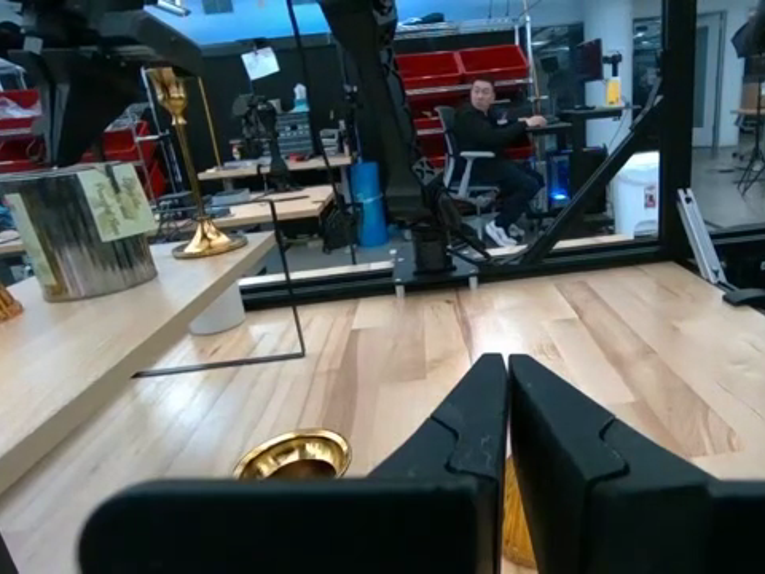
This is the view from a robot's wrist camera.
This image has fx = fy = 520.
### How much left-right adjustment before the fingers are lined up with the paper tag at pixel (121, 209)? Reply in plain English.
The lateral shift required before the jaws line up with the paper tag at pixel (121, 209) is 26.9 cm to the left.

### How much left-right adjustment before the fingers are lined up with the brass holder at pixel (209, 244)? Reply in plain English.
The lateral shift required before the jaws line up with the brass holder at pixel (209, 244) is 24.2 cm to the left.

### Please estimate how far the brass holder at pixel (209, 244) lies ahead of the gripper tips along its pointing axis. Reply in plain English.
The approach-axis offset between the TCP and the brass holder at pixel (209, 244) is 36.2 cm.

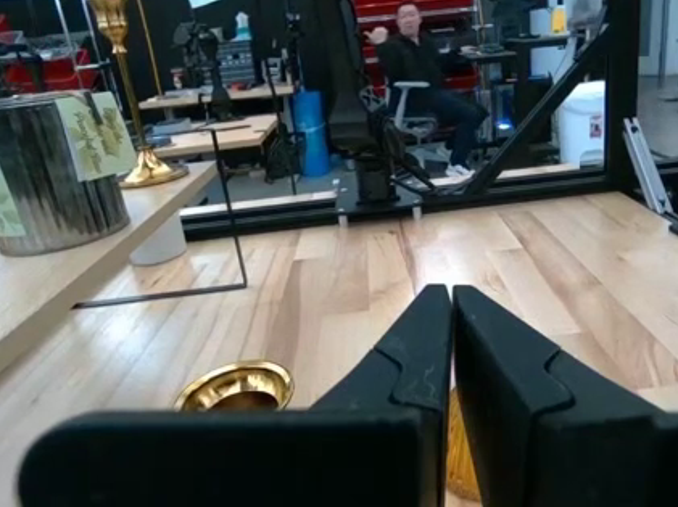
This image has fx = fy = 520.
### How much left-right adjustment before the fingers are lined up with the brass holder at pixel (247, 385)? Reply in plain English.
The lateral shift required before the jaws line up with the brass holder at pixel (247, 385) is 13.2 cm to the left.

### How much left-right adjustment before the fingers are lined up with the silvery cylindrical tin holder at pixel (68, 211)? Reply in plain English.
The lateral shift required before the jaws line up with the silvery cylindrical tin holder at pixel (68, 211) is 21.5 cm to the left.

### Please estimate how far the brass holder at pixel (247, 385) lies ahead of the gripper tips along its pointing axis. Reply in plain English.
The approach-axis offset between the TCP and the brass holder at pixel (247, 385) is 23.6 cm.

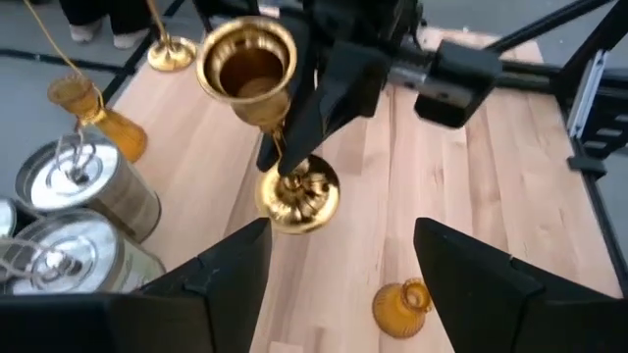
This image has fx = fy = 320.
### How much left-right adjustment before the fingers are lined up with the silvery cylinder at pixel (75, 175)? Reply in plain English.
The lateral shift required before the jaws line up with the silvery cylinder at pixel (75, 175) is 20.0 cm to the left.

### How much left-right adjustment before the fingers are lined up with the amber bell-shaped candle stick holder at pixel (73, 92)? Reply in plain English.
The lateral shift required before the jaws line up with the amber bell-shaped candle stick holder at pixel (73, 92) is 24.6 cm to the left.

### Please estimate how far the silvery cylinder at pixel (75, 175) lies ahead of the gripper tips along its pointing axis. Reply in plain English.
The approach-axis offset between the TCP and the silvery cylinder at pixel (75, 175) is 13.6 cm.

